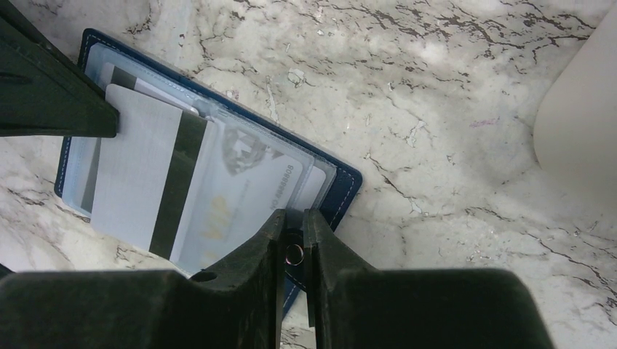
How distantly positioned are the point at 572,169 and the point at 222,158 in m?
0.152

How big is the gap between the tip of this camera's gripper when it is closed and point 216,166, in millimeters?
47

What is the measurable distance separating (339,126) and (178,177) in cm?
8.6

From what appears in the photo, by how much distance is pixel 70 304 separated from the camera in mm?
31

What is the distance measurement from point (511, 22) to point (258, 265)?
0.415ft

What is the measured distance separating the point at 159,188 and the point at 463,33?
0.159m

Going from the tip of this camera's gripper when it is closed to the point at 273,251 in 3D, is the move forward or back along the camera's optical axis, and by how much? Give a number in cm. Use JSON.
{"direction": "back", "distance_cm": 5.3}

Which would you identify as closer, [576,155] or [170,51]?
[576,155]

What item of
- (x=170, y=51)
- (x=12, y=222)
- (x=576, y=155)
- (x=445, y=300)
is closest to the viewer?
(x=445, y=300)

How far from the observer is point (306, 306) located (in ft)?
0.569

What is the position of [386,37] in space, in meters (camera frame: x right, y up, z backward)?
(0.031, 0.058, -0.130)

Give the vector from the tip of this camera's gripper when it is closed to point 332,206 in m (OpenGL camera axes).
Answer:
(0.017, 0.004, -0.002)

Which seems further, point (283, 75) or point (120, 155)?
point (120, 155)

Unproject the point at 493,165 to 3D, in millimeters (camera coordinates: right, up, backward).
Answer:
(77, 5, -132)

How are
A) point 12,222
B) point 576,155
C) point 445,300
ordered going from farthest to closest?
1. point 12,222
2. point 576,155
3. point 445,300

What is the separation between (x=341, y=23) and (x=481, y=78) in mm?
61

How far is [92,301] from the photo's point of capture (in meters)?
0.032

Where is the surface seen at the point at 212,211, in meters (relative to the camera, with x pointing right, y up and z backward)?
(-0.051, -0.018, -0.163)

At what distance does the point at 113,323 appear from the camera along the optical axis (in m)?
0.030

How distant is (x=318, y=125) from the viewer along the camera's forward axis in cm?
14.6

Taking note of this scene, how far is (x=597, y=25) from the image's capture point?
11.2 cm

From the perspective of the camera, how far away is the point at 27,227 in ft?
0.706

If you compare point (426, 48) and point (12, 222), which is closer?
point (426, 48)

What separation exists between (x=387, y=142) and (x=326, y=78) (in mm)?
39

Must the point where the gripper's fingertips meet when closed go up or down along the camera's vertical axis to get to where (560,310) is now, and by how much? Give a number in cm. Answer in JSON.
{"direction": "down", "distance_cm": 4.2}

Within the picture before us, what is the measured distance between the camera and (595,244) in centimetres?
13.0

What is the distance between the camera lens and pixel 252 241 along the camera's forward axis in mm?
100
